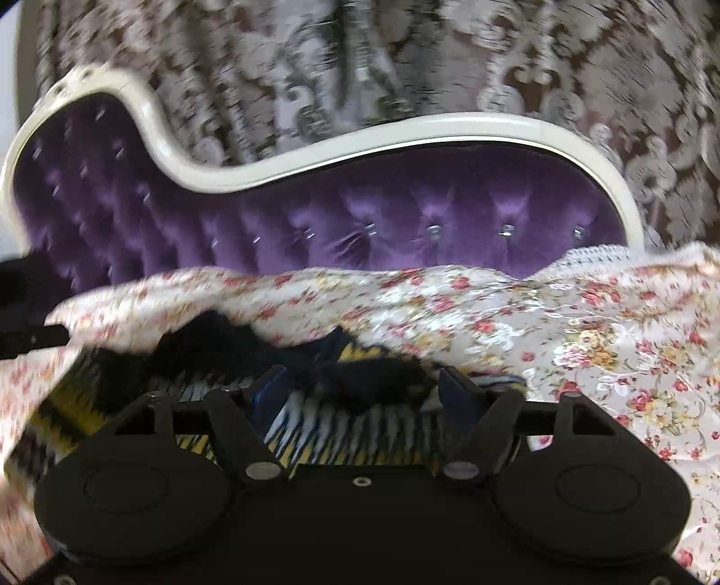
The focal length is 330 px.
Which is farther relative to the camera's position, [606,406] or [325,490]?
[606,406]

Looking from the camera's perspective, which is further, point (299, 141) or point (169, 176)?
point (169, 176)

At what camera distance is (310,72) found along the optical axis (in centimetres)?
36.9

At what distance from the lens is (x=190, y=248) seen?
0.535 meters

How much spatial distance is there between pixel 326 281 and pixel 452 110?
27.7cm

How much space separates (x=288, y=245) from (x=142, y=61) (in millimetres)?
550

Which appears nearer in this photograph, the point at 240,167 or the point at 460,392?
the point at 460,392

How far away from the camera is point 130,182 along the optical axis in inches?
19.95

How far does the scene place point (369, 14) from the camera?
279 mm

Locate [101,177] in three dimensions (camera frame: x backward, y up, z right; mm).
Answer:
(-487, 235, -526)

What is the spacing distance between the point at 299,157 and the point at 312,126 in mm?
50

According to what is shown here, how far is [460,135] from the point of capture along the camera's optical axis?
0.371m

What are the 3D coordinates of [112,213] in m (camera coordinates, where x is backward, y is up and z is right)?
(-0.518, 0.162, -0.503)

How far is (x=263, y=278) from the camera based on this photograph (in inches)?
18.13

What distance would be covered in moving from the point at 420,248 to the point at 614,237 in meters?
0.266

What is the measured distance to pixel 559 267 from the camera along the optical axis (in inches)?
14.12

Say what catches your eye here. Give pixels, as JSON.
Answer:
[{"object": "small striped garment", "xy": [342, 432]}]

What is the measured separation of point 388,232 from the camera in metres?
0.420
